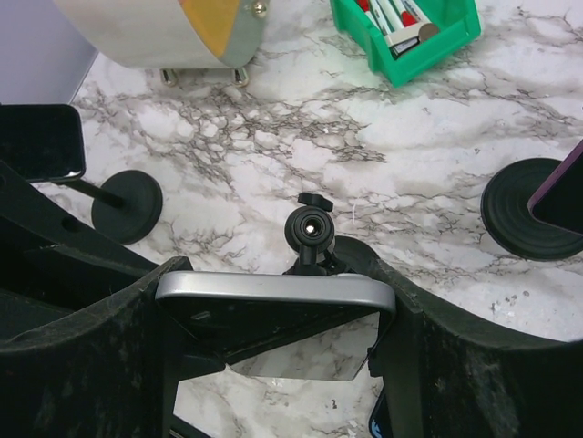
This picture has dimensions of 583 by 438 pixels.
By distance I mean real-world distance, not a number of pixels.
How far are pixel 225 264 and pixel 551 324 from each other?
363mm

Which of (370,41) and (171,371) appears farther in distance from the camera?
(370,41)

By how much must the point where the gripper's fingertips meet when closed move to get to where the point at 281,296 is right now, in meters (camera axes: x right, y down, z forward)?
(0.003, 0.000, -0.054)

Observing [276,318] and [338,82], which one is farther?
[338,82]

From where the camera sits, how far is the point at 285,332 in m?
0.113

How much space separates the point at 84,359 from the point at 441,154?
16.91 inches

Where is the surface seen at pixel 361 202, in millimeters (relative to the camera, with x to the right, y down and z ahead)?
(81, -24, 434)

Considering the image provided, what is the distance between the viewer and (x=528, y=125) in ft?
1.337

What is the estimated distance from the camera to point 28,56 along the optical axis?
58.5cm

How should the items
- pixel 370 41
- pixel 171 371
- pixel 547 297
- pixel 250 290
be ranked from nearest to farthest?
pixel 250 290, pixel 171 371, pixel 547 297, pixel 370 41

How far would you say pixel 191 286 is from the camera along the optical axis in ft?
0.317

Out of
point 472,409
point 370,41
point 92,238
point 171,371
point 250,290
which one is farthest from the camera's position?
point 370,41

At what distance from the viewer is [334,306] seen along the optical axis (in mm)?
97

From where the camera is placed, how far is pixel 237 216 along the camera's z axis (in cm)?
47.2

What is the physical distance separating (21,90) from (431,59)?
0.643 meters

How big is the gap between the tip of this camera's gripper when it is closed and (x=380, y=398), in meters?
0.284

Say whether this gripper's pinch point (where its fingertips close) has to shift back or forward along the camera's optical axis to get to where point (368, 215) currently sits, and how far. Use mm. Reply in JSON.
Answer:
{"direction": "forward", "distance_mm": 278}

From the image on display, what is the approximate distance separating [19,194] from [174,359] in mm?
95

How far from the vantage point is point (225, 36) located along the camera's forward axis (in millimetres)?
426

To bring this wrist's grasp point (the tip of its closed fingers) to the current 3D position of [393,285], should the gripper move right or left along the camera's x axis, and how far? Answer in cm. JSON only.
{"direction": "right", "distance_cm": 3.7}

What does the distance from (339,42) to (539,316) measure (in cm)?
42.3

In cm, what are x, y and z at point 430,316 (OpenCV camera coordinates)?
(3.2, 2.2, 8.4)

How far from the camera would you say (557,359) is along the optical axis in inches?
1.71

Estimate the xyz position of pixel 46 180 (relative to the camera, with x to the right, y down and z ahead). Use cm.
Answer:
(-22.2, -3.7, 31.6)

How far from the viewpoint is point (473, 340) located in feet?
0.212

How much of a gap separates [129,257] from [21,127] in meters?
0.249

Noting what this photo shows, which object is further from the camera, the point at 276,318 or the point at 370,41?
the point at 370,41
